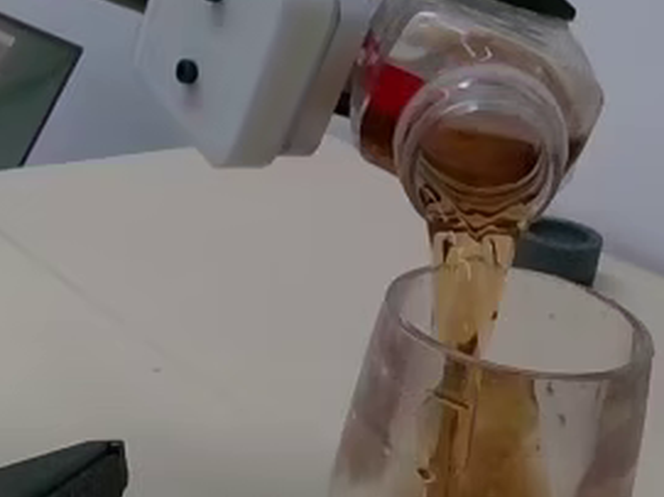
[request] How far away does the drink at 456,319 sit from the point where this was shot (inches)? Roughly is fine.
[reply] About 9 inches.
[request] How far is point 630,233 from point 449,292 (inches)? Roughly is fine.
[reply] About 21 inches.
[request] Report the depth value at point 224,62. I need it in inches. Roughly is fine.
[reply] About 9 inches.
